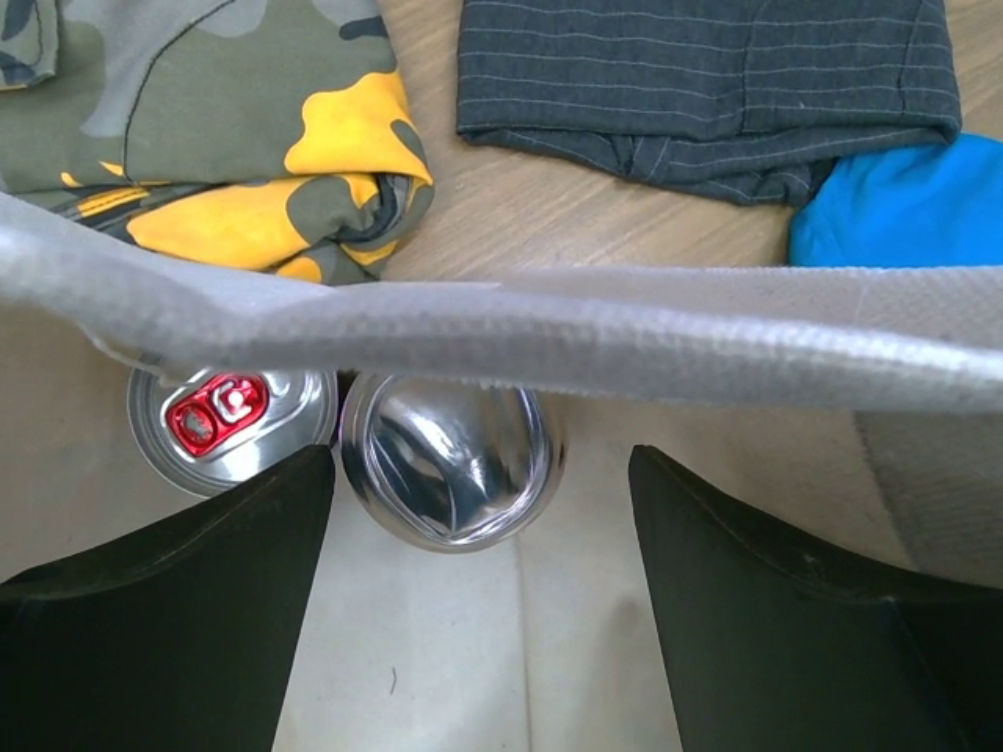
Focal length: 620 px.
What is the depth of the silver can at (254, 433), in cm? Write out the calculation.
Physical size ~ 4.8 cm
Opposite edges: (133, 433), (333, 433)
Size in pixels = 333 - 133 = 200 px
Depth = focal length * physical size / size in pixels = 620 * 4.8 / 200 = 14.9 cm
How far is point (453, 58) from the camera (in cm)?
30.0
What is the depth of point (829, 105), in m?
0.29
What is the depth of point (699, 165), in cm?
30.0
